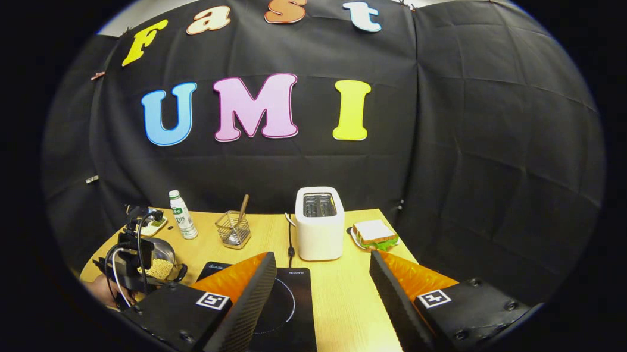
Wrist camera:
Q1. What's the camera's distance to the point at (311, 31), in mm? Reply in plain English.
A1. The distance from the camera to the point at (311, 31) is 653 mm.

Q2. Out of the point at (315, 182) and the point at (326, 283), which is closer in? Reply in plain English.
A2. Of the point at (326, 283) and the point at (315, 182), the one nearer the lens is the point at (326, 283).

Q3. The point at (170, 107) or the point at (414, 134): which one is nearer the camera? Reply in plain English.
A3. Measured from the camera, the closer of the point at (170, 107) and the point at (414, 134) is the point at (170, 107).

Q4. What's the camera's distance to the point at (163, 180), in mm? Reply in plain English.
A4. The point at (163, 180) has a depth from the camera of 768 mm.

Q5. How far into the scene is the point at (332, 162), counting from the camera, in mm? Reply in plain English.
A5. The range from the camera to the point at (332, 162) is 870 mm.

